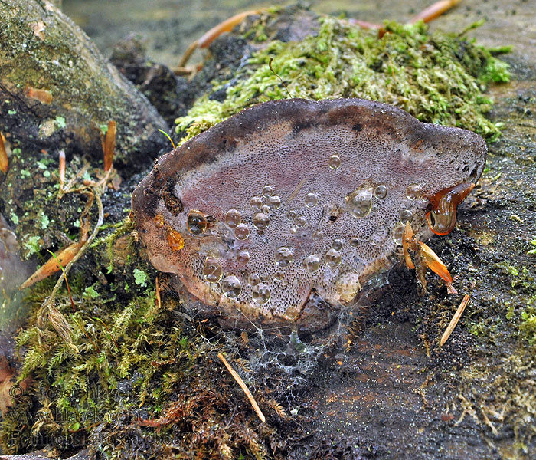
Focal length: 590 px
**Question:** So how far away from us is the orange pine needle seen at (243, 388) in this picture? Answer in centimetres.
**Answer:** 8 centimetres

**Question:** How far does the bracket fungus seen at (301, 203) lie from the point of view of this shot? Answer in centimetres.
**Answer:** 8 centimetres

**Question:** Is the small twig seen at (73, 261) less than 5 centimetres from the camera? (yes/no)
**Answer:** no

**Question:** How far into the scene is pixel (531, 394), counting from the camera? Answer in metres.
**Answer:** 0.07 metres

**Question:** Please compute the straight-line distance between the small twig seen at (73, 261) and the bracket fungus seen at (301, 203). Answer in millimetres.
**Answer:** 35 millimetres

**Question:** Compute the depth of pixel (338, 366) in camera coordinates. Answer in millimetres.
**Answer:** 77 millimetres

